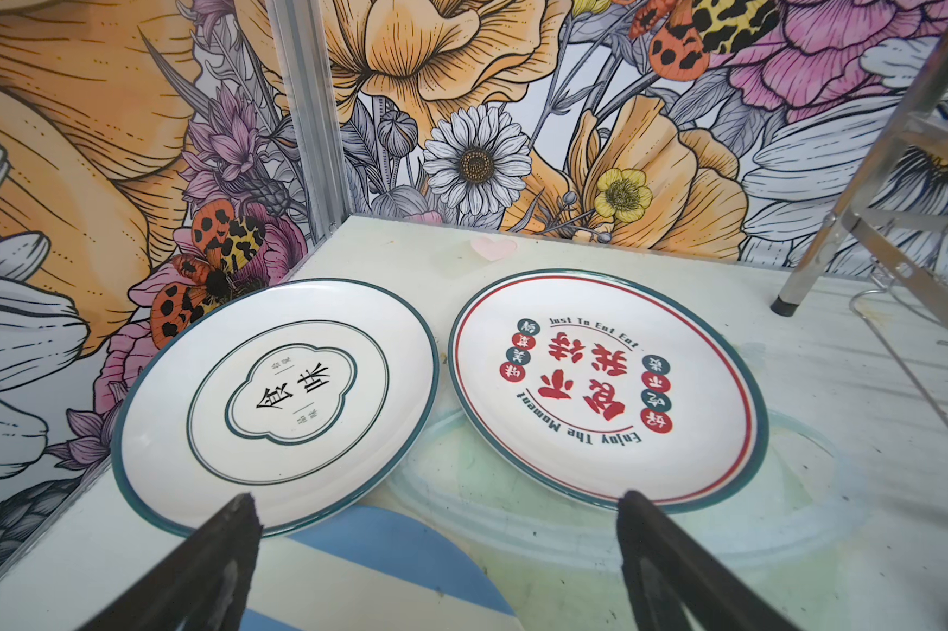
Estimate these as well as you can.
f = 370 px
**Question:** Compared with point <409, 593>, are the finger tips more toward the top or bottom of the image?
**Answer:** top

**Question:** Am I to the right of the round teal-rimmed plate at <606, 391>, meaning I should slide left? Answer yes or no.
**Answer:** no

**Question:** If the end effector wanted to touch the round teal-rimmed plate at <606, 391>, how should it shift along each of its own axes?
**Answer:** 113 mm right / 72 mm down / 138 mm forward

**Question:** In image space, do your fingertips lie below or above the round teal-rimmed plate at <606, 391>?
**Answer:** below

